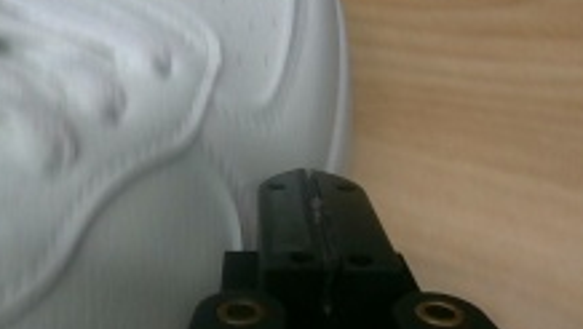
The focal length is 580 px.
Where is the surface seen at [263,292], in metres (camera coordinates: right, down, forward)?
(-0.004, 0.017, 0.075)

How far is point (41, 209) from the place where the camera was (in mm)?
115

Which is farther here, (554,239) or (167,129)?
(554,239)

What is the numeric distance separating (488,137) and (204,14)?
96 millimetres

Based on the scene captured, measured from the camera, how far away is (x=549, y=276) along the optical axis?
0.165 m

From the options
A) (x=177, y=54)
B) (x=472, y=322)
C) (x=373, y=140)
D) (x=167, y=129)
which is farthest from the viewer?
(x=373, y=140)

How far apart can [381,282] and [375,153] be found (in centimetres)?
10.7

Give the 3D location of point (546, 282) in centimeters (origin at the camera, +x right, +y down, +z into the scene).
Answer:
(7.0, 3.3, 16.4)

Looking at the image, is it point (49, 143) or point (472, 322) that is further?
point (49, 143)

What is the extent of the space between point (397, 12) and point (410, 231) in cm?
8.8

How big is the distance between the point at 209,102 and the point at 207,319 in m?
0.087

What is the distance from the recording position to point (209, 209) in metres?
0.129

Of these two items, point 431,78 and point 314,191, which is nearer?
point 314,191

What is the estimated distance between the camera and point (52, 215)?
11.3 centimetres

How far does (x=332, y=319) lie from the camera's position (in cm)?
8.0

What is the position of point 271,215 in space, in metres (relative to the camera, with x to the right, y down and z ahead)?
(-0.003, 0.008, 0.094)

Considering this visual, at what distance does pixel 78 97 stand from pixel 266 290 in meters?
0.086

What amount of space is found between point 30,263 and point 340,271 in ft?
0.198

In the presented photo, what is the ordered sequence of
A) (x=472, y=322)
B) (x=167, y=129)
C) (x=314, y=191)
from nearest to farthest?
1. (x=472, y=322)
2. (x=314, y=191)
3. (x=167, y=129)

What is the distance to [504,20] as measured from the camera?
0.217 metres

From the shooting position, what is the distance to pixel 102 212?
117 millimetres

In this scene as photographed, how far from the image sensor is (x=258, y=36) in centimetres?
16.8

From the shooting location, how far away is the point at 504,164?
184mm
